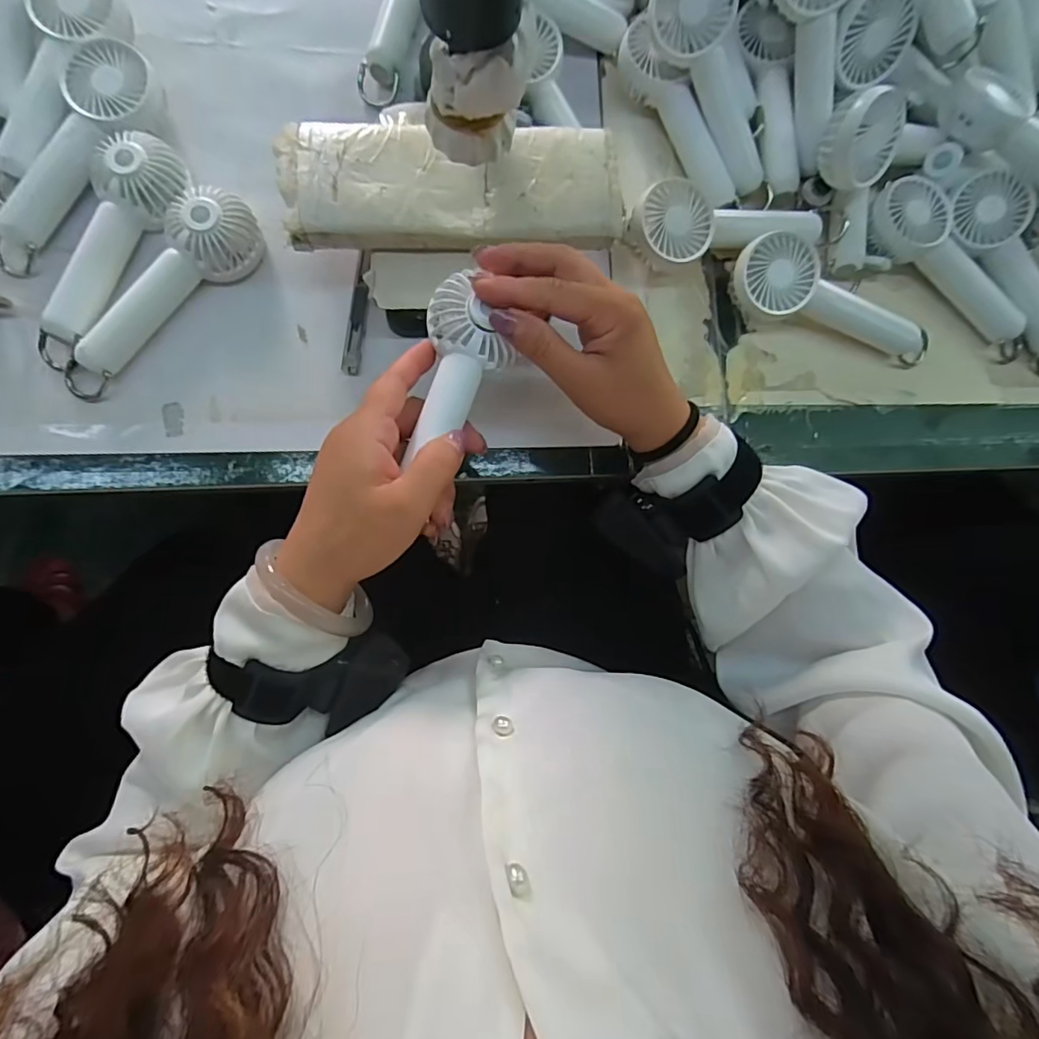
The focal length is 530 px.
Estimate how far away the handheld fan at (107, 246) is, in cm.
34.9
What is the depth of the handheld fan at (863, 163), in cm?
39.0
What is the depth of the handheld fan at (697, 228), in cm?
39.0
